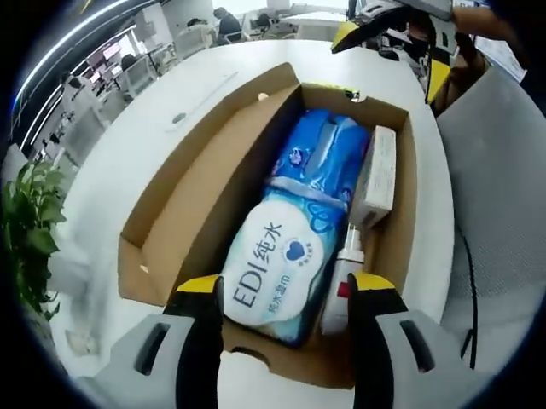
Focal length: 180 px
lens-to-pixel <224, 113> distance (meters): 0.295
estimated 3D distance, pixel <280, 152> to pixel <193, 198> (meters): 0.110
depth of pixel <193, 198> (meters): 0.175
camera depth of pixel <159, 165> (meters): 0.296
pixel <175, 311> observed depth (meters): 0.062
